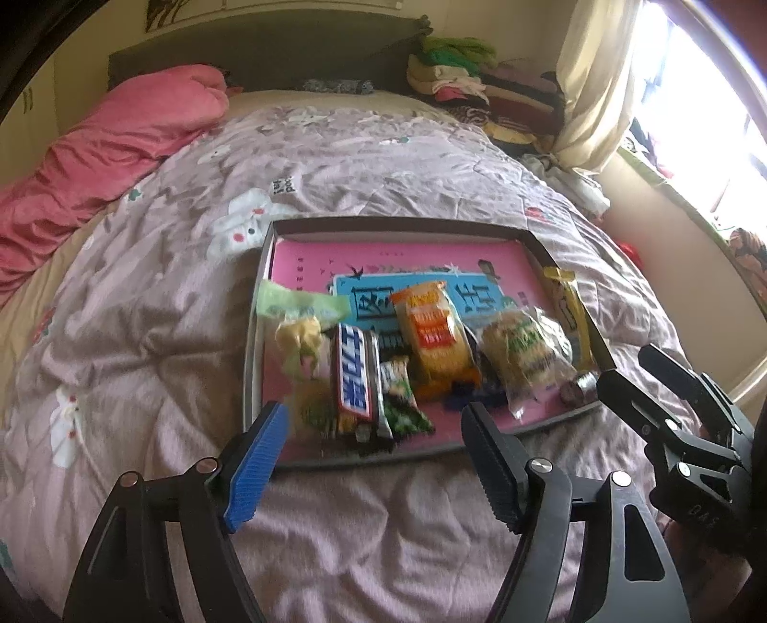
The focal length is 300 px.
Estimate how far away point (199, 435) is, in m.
0.152
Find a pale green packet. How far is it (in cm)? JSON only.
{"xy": [281, 304], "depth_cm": 21.9}
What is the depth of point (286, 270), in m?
0.264
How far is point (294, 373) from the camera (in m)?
0.185
